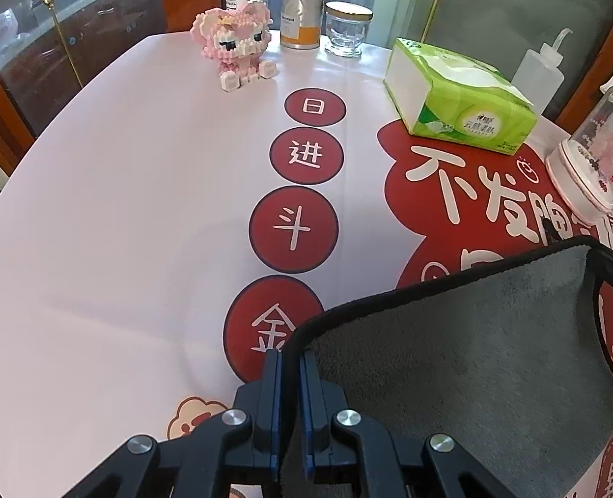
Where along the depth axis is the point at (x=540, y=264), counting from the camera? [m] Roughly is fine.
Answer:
Approx. 0.18 m.
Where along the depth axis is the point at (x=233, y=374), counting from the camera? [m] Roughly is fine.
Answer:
Approx. 0.14 m.
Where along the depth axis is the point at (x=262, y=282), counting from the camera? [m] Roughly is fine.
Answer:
Approx. 0.17 m.
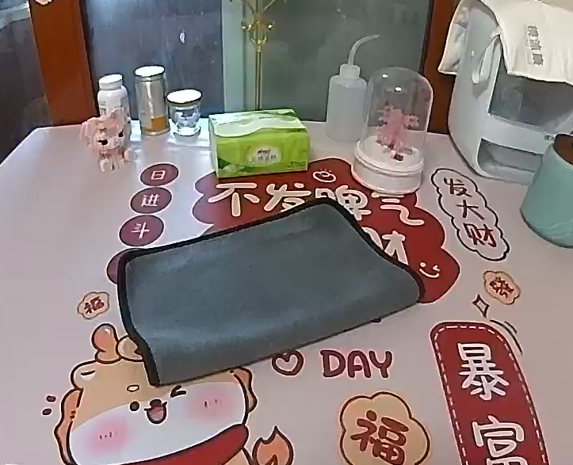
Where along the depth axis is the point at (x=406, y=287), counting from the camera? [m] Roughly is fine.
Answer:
Approx. 0.50 m.
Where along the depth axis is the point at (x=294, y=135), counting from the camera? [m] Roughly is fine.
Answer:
Approx. 0.68 m.
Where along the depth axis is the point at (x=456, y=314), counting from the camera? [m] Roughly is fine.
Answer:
Approx. 0.51 m.
